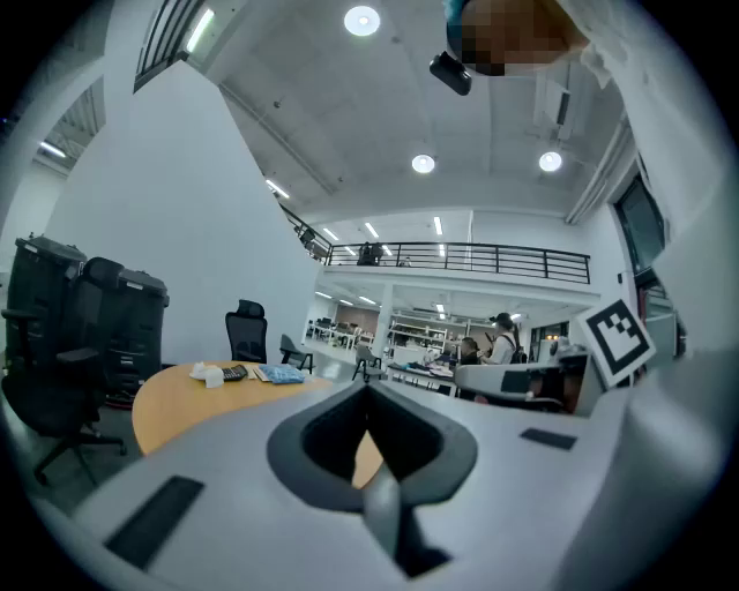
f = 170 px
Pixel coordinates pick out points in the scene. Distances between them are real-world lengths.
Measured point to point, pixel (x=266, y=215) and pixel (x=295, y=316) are 164.4 cm apart.
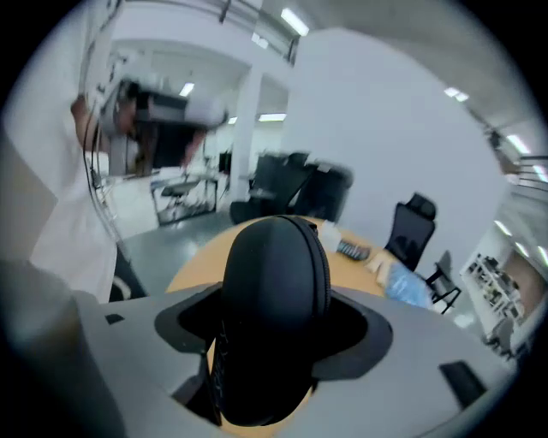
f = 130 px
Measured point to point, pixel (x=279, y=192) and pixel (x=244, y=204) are 39.8 cm apart.
